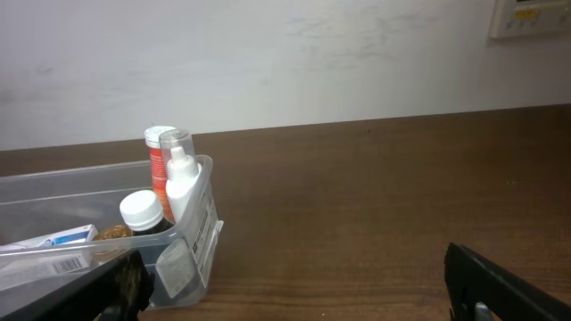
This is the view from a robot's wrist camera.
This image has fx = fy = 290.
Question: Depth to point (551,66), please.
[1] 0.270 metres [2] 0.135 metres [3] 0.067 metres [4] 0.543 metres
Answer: [4]

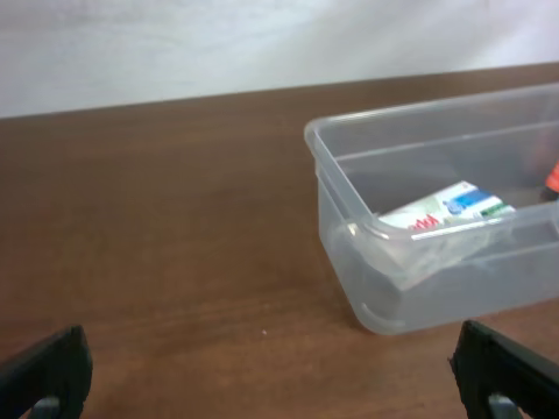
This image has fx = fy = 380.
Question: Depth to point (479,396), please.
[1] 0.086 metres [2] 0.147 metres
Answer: [1]

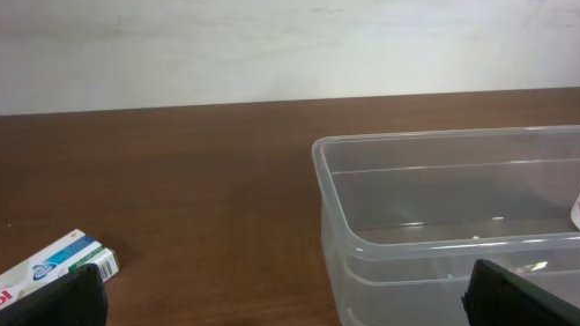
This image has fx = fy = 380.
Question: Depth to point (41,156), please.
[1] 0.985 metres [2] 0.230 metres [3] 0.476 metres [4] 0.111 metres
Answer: [3]

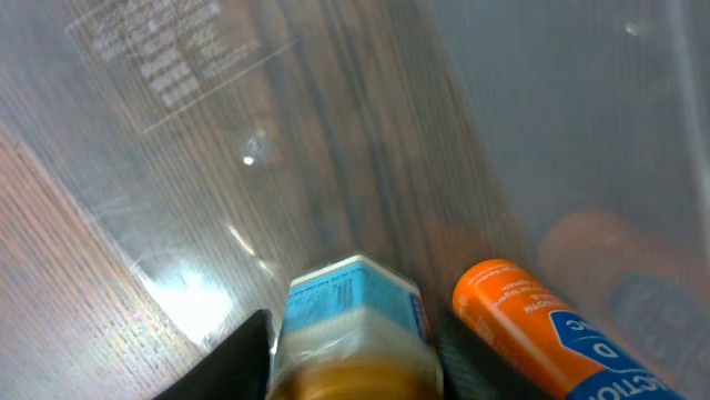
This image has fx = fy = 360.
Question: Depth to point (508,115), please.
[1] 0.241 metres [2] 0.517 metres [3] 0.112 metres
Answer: [3]

